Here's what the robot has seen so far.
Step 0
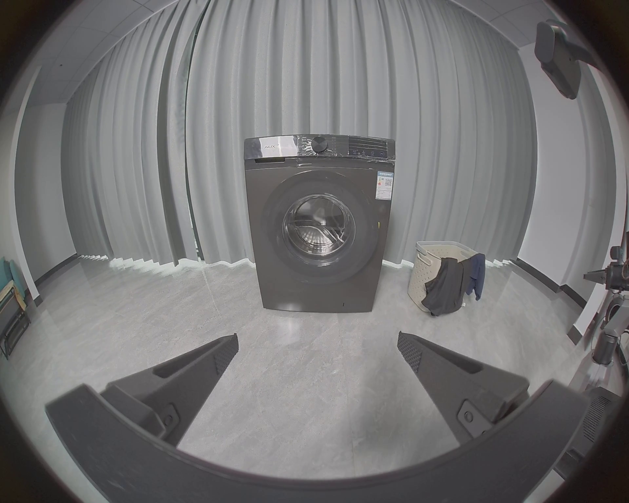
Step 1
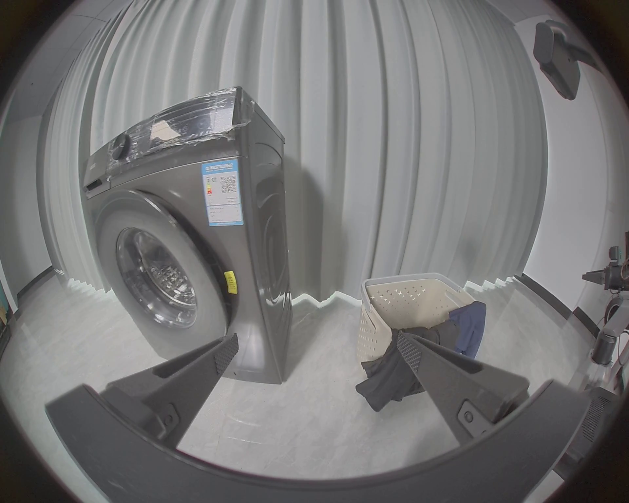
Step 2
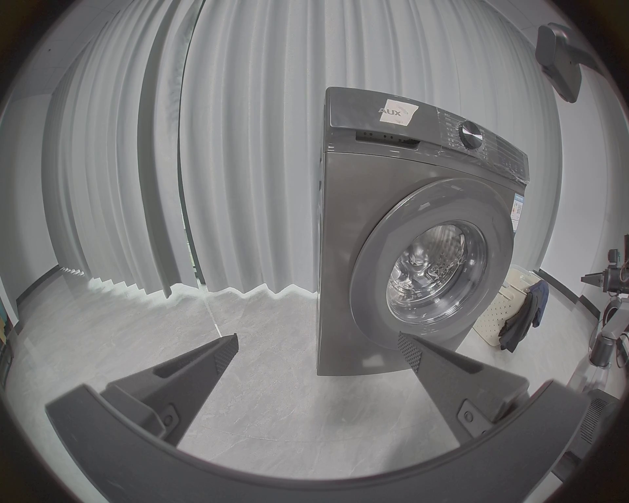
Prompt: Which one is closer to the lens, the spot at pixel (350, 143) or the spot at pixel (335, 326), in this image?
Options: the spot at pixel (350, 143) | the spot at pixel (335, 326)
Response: the spot at pixel (350, 143)

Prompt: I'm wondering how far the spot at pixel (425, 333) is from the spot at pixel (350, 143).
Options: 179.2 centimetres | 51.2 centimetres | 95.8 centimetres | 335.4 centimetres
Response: 51.2 centimetres

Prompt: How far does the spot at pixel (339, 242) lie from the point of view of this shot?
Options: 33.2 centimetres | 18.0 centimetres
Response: 33.2 centimetres

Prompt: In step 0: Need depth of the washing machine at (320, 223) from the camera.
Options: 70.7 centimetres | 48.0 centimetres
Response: 70.7 centimetres

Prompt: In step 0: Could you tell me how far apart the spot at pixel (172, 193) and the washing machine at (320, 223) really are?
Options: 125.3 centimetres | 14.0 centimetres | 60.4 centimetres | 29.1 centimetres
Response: 125.3 centimetres

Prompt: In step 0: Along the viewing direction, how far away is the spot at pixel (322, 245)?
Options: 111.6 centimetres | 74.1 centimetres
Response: 74.1 centimetres

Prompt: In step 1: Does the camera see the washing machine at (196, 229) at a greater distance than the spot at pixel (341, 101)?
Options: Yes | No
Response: No

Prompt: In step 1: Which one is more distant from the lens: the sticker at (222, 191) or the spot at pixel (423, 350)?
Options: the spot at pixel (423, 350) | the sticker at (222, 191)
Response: the sticker at (222, 191)

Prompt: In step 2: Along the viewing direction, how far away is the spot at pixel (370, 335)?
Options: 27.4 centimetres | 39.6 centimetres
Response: 39.6 centimetres

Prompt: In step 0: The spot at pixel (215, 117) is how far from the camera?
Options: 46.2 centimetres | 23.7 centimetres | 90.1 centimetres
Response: 90.1 centimetres

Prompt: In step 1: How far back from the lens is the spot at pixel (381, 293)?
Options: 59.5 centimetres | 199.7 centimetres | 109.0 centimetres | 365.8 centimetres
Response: 59.5 centimetres

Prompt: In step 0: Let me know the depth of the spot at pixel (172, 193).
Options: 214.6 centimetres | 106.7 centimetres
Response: 106.7 centimetres

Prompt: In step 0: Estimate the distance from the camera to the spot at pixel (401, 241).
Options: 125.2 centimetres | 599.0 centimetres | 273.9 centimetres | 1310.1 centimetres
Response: 125.2 centimetres

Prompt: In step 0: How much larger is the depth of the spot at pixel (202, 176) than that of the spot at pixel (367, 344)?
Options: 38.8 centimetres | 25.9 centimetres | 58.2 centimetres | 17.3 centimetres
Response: 38.8 centimetres

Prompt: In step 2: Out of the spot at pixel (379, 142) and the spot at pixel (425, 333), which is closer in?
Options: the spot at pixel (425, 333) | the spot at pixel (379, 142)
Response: the spot at pixel (379, 142)

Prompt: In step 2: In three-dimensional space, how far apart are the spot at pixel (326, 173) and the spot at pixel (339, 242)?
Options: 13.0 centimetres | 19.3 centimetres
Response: 13.0 centimetres

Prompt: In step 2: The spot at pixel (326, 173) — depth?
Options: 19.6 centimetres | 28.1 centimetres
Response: 28.1 centimetres

